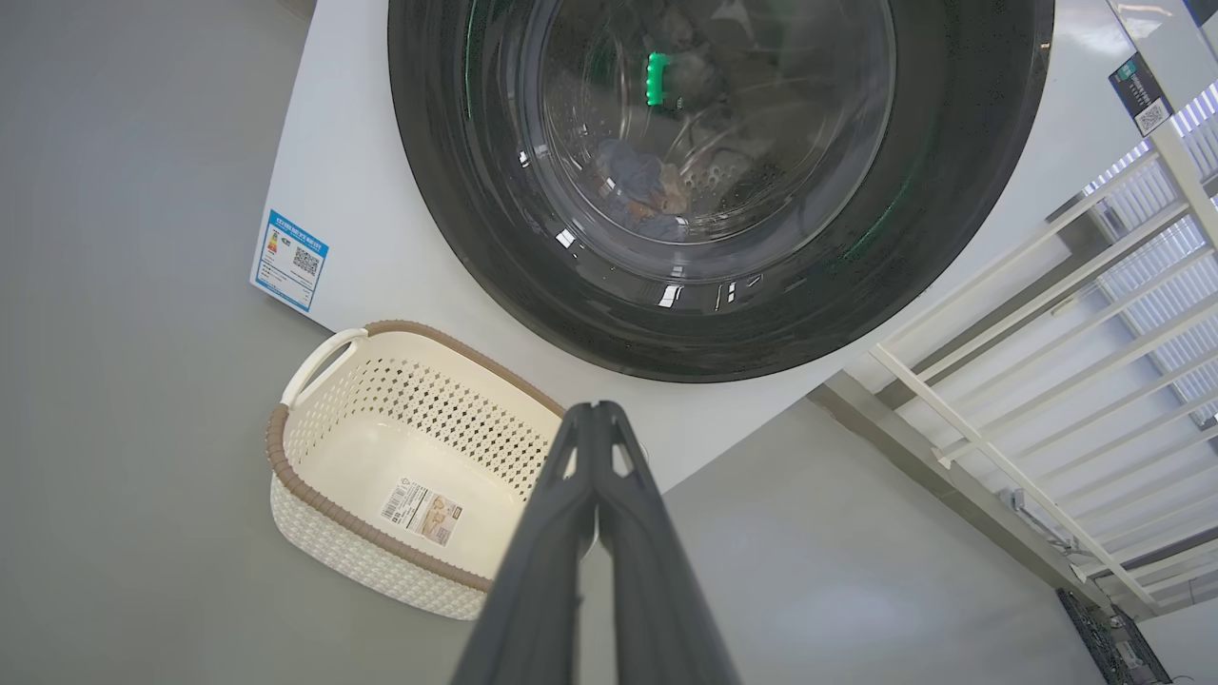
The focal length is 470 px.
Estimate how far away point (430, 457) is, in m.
0.539
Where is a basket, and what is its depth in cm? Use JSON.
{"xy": [407, 440], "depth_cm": 53.5}
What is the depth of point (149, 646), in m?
0.311
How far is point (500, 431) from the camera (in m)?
0.549
